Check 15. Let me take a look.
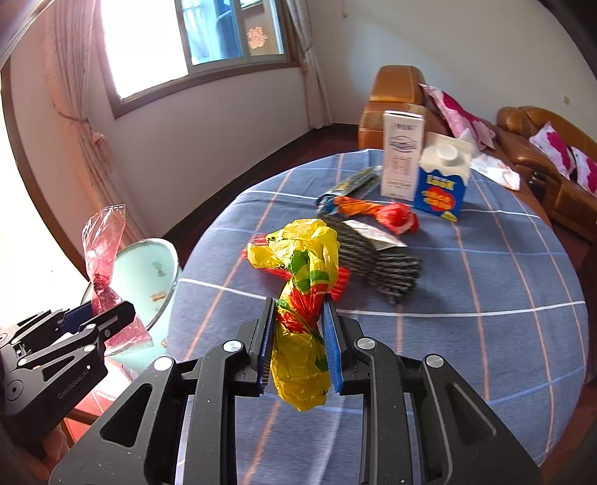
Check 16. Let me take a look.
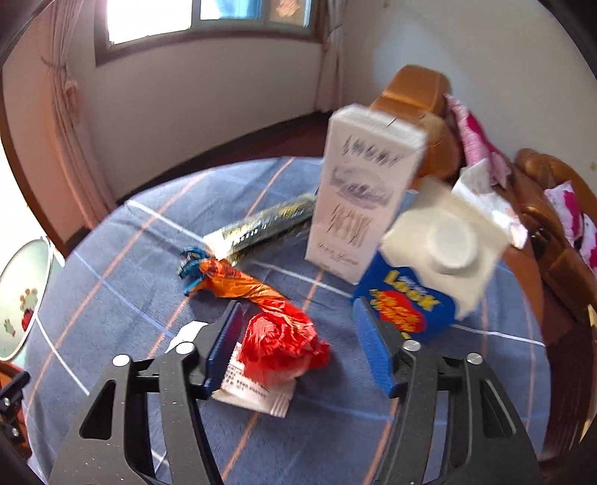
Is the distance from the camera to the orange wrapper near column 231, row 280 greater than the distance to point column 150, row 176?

No

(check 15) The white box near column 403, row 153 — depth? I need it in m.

0.277

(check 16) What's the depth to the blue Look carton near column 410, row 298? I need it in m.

0.135

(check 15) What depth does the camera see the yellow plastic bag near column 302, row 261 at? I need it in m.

0.117

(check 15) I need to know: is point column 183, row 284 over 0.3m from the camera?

No

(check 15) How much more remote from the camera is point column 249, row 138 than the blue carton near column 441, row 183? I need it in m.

1.376

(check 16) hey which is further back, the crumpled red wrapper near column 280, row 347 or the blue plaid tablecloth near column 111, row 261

blue plaid tablecloth

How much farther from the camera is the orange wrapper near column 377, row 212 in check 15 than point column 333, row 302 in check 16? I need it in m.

0.090

